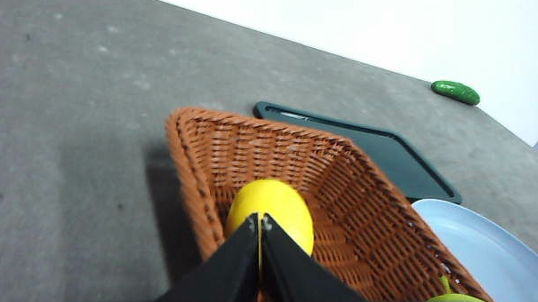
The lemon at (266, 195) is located 5.1 in from the end effector's fingertips.
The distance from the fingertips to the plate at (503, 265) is 16.8 in.
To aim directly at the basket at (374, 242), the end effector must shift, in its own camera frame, down.
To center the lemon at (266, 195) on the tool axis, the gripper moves 0.2 in right and 2.0 in down.
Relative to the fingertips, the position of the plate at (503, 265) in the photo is lower.
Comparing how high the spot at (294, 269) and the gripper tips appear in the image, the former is lower.
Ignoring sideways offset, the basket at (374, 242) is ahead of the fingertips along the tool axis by 6.7 in.
